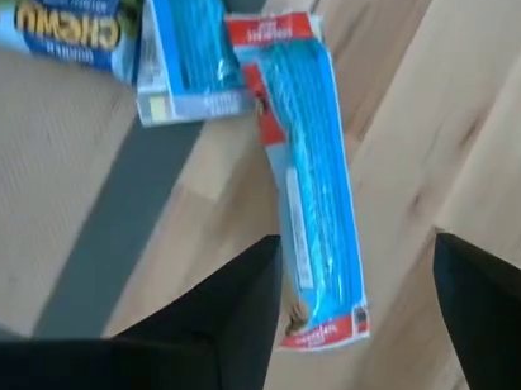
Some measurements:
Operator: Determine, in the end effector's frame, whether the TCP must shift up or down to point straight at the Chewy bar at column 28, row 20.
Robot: up
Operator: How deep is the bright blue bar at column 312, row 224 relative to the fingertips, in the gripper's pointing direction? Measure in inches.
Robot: 1.6
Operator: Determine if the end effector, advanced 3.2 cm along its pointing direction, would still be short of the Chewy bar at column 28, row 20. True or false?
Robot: True.
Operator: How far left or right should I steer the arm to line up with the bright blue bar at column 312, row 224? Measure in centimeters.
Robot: 1.3 to the left
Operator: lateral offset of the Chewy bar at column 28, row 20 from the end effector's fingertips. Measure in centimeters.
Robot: 11.5 to the left
